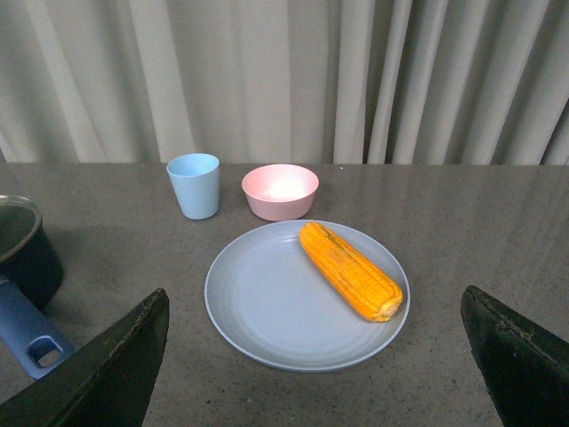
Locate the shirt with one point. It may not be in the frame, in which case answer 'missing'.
missing

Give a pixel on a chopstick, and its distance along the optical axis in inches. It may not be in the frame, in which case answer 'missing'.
missing

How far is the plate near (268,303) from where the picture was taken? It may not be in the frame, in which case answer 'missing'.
15.7 inches

